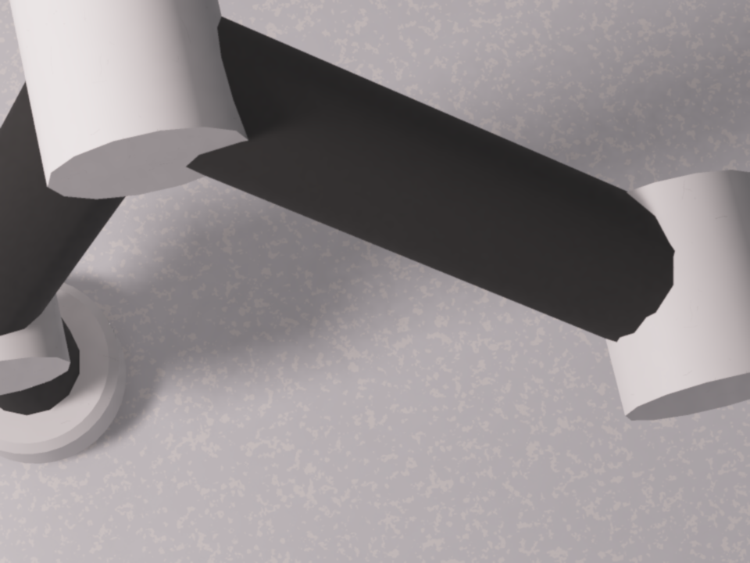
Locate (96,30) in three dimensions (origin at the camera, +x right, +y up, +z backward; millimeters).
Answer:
(-78, 71, -696)

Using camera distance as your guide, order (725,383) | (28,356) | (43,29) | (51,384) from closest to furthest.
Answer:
(43,29), (725,383), (28,356), (51,384)

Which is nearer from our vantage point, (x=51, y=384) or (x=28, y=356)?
(x=28, y=356)

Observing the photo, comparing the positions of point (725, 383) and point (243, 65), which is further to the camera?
point (725, 383)

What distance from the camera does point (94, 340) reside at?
1.074 metres

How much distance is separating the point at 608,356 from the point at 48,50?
45.9cm

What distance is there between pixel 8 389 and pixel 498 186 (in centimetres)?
29.4

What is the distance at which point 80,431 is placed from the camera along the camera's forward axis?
1068 mm

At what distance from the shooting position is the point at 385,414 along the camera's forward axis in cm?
110.0

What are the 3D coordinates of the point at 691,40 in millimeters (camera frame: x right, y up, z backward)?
(146, 111, -1137)

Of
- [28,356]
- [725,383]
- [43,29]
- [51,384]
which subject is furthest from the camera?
[51,384]

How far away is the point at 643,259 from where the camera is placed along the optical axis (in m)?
0.758

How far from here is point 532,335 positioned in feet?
3.633

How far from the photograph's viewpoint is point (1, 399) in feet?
3.396

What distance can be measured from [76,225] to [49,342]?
0.462ft

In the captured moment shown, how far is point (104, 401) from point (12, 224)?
0.272m

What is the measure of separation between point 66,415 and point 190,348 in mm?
71

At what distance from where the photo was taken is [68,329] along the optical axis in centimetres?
105.9

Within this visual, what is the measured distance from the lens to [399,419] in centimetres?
110.0

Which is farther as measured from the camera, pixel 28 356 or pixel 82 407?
pixel 82 407

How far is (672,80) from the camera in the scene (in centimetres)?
113.3

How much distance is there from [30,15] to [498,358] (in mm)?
439

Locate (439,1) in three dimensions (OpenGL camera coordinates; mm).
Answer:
(30, 130, -1144)
